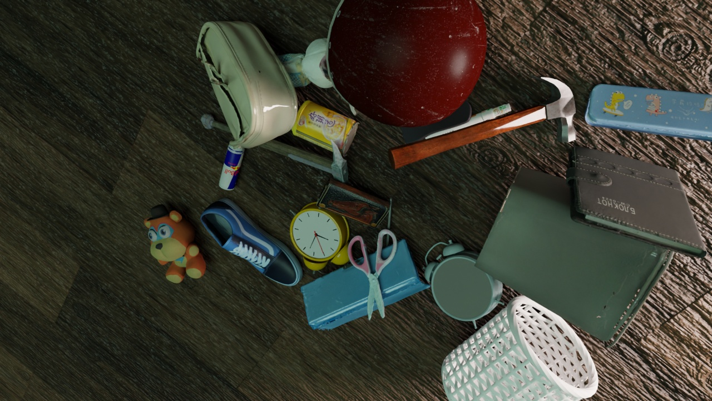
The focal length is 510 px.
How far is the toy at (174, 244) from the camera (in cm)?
110.3
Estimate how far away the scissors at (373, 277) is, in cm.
92.2
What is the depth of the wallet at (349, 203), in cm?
93.7
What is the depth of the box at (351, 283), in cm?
99.0
